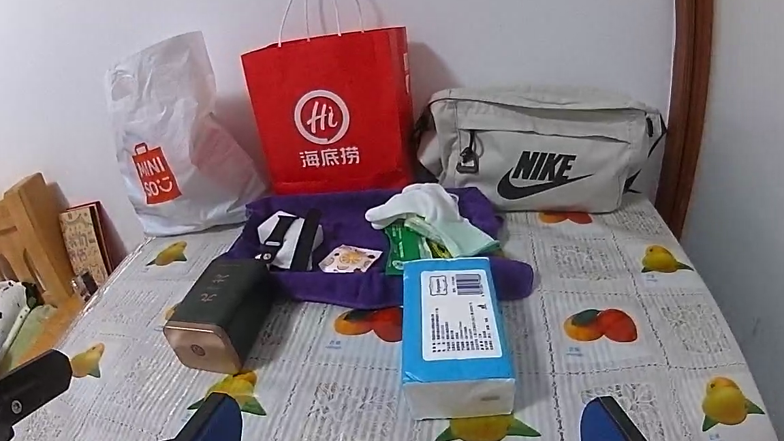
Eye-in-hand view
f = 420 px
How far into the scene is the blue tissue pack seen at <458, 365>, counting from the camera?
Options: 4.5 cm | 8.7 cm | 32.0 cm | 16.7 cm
32.0 cm
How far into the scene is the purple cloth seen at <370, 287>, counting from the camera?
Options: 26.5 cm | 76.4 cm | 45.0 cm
45.0 cm
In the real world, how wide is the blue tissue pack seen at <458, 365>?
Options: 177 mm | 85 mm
85 mm
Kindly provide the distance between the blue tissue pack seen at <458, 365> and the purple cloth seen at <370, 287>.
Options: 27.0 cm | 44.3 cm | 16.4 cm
16.4 cm
